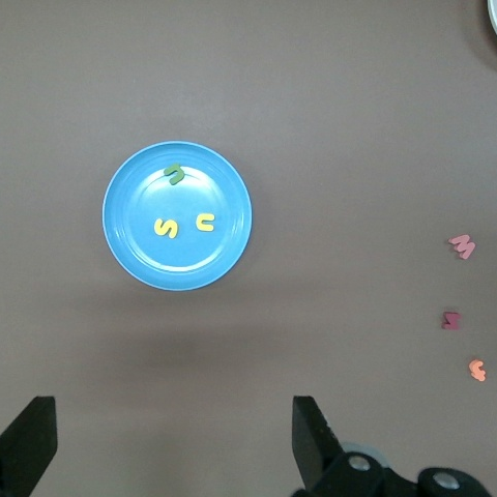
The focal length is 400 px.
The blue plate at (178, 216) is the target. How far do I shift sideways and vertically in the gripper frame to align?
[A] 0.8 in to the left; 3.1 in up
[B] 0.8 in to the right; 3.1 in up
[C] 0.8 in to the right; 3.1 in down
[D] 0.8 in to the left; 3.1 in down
A
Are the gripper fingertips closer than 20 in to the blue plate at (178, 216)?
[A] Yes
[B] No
A
